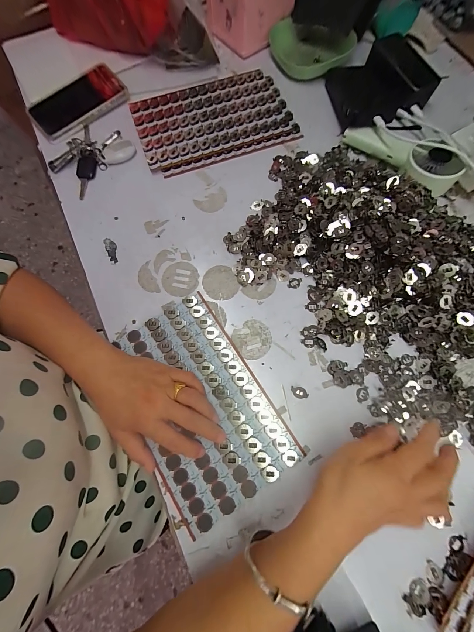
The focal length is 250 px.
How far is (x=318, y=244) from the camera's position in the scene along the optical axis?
1.148 feet

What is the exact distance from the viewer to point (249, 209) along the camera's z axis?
388 mm

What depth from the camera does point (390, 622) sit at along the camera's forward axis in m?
0.257

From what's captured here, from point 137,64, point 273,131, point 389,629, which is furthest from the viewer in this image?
point 137,64

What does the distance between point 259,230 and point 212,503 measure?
1.178ft

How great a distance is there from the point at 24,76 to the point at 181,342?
2.640 ft

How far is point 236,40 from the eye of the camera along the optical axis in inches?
17.79

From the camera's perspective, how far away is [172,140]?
16.39 inches

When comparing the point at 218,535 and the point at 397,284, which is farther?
the point at 397,284

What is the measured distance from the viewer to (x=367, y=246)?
1.077 feet

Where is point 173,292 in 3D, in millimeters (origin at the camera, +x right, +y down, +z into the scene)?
(-91, -33, 355)

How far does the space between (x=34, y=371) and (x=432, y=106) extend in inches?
27.42

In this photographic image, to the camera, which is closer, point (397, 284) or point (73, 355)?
point (73, 355)

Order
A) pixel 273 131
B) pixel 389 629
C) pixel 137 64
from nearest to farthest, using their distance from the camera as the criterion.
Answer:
1. pixel 389 629
2. pixel 273 131
3. pixel 137 64

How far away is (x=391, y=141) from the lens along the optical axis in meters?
0.374

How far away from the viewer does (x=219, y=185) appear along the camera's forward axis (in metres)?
0.401

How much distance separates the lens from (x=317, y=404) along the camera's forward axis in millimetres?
315

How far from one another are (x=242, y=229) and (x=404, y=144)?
0.273 meters

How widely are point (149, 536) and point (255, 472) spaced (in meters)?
0.199

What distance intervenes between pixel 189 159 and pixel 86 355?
34.3cm

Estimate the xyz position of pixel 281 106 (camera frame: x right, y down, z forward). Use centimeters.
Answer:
(7.8, -36.6, 43.0)

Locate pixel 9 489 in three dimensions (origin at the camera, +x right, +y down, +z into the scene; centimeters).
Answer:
(-16.3, 12.4, 17.6)

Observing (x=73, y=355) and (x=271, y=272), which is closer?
(x=73, y=355)
